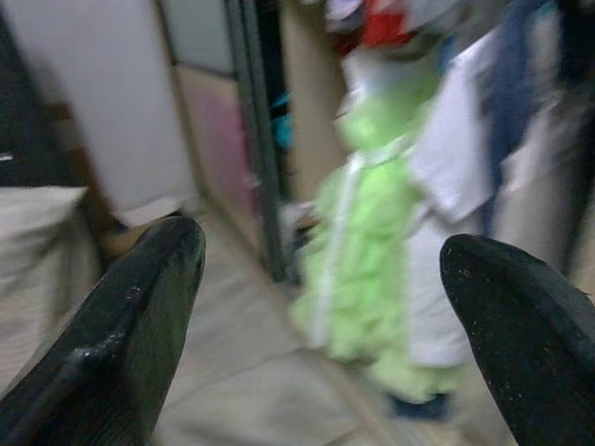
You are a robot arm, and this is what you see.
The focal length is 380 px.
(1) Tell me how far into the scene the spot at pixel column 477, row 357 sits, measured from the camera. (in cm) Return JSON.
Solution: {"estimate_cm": 9}
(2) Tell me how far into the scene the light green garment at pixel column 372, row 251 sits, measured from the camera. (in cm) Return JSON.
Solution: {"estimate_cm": 71}
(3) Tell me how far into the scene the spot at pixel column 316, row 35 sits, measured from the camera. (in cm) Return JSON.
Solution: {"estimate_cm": 80}
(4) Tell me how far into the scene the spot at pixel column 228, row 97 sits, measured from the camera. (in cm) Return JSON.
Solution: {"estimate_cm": 95}
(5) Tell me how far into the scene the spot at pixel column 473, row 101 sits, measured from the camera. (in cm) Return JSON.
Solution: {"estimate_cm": 45}
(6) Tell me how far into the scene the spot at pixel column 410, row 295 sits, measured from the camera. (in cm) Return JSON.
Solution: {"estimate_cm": 59}
